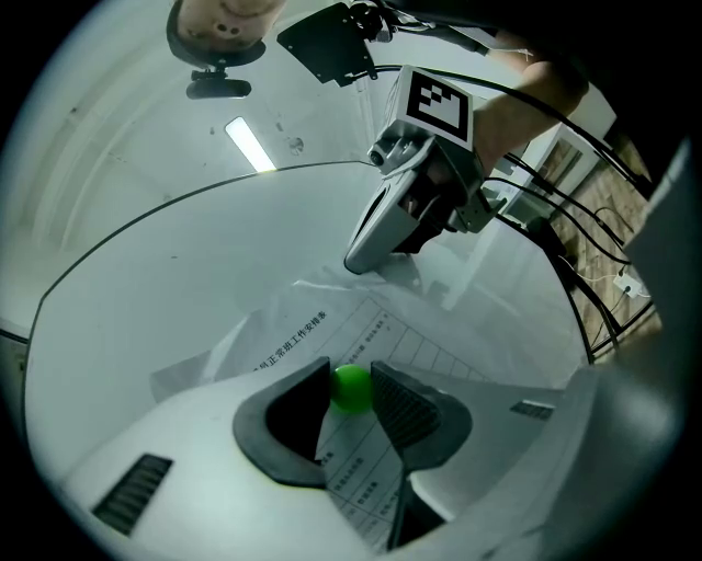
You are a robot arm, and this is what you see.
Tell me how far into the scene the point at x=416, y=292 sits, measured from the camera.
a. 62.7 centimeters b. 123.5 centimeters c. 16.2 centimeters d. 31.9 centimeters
c
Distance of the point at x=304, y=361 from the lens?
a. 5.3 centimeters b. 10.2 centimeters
b
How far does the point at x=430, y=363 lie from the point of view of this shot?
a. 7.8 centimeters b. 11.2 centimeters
b
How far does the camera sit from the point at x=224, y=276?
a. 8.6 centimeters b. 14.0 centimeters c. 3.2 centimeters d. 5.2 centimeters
b
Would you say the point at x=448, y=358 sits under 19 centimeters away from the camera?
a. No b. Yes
b
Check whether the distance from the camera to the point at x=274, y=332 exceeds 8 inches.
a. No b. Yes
a
